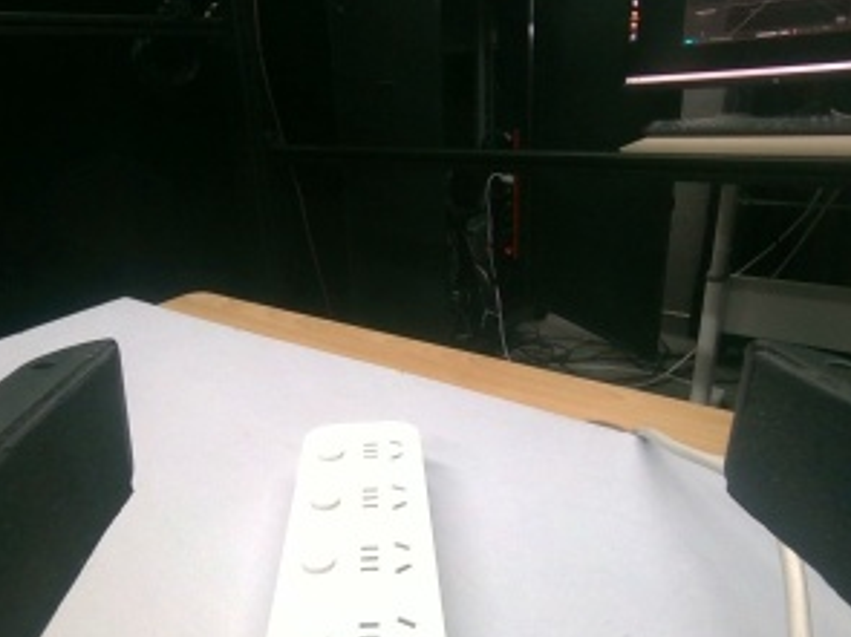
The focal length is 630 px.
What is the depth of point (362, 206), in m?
1.70
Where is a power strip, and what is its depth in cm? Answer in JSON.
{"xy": [356, 600], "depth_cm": 25.0}
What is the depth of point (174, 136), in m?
1.35
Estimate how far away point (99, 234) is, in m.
1.23
